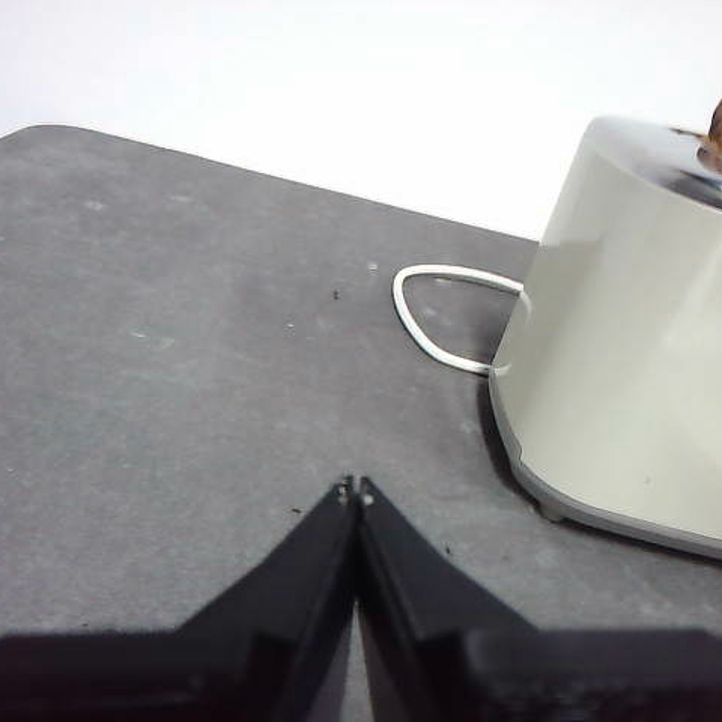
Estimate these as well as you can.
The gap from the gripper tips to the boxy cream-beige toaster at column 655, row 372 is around 21 centimeters.
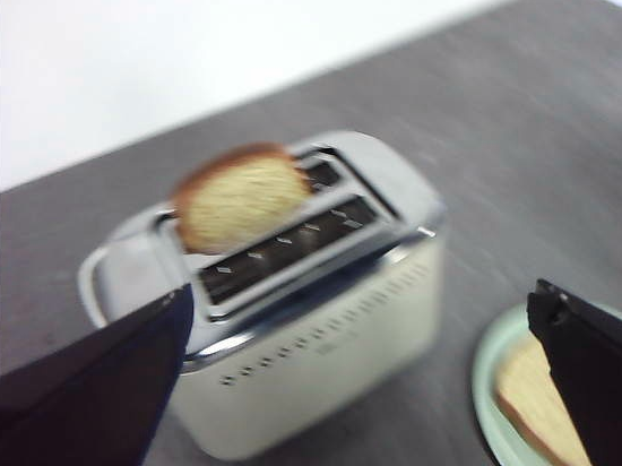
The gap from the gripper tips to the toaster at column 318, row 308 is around 23 centimeters.
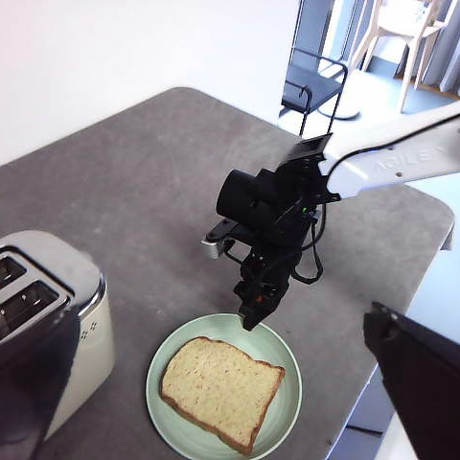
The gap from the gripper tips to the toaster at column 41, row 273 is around 39 centimeters.
